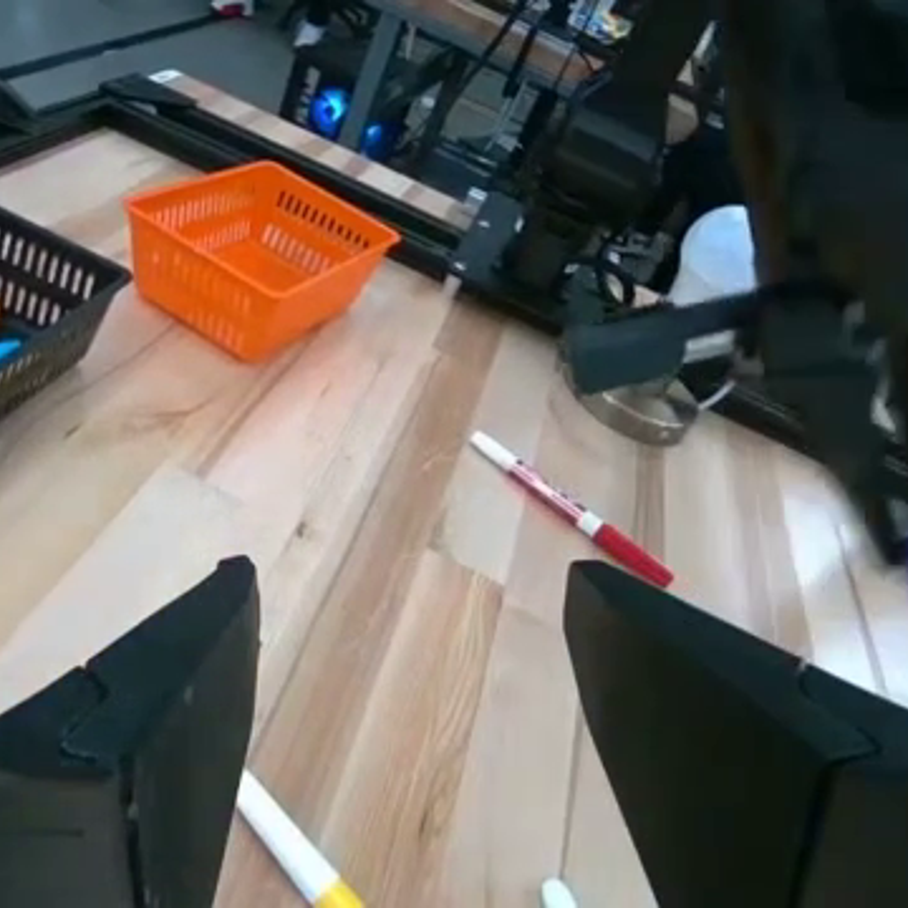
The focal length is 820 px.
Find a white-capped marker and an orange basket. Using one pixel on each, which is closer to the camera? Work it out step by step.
White-capped marker: at (308, 871), depth ≈ 26.0 cm
Orange basket: at (258, 253), depth ≈ 57.0 cm
Compare the depths: 26.0 < 57.0
Closer: white-capped marker
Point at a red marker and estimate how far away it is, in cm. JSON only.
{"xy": [606, 538], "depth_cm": 44.9}
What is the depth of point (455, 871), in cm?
28.5
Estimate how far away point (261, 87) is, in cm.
337.9
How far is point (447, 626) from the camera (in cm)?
37.0
